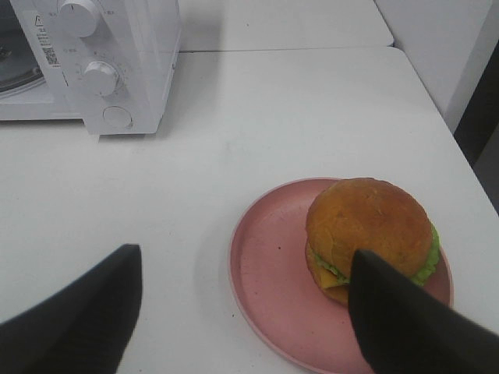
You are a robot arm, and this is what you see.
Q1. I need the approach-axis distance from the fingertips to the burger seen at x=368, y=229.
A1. That'd be 12.7 centimeters.

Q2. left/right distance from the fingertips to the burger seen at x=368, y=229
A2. Roughly 8.2 centimeters right.

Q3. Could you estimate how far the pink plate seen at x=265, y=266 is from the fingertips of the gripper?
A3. 26.7 centimeters, roughly.

